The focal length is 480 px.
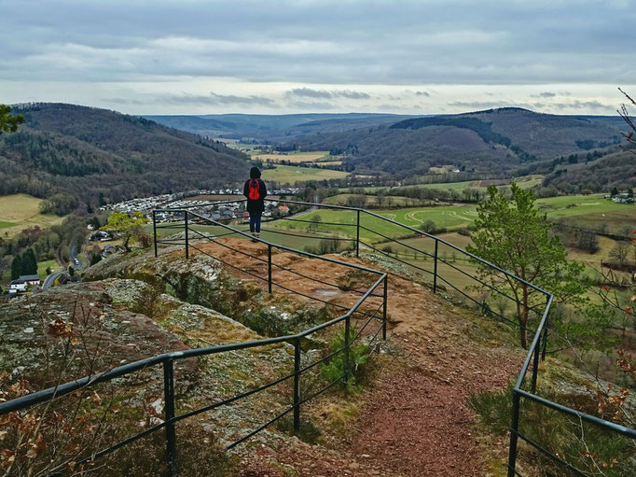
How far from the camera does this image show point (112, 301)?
24.6 ft

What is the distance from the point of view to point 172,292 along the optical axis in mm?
9359

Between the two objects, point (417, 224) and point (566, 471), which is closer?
point (566, 471)

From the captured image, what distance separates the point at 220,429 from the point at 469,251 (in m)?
14.0

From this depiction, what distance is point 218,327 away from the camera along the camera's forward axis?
7.20 metres

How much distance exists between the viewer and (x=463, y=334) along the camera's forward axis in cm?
820

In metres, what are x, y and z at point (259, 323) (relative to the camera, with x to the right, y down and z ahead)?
(-0.96, 1.40, 7.97)

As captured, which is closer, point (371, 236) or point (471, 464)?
point (471, 464)

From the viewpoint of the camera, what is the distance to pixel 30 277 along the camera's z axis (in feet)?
132

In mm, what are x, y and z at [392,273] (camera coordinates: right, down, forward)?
(1640, 784, 10664)

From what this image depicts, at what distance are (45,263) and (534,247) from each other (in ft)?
170

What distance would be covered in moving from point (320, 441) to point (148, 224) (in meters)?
9.67

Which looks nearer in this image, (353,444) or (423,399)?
(353,444)

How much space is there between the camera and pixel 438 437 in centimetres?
518

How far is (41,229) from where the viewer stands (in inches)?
2660

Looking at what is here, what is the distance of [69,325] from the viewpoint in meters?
2.73

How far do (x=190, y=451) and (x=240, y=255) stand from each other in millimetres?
7066

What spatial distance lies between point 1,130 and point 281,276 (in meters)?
5.67

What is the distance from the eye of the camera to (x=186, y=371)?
5.00m

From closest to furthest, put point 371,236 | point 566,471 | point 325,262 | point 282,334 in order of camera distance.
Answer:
1. point 566,471
2. point 282,334
3. point 325,262
4. point 371,236

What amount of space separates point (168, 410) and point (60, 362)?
7.01 ft

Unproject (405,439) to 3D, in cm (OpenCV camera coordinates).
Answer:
(93, 213, 512)

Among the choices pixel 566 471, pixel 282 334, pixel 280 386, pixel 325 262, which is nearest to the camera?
pixel 566 471
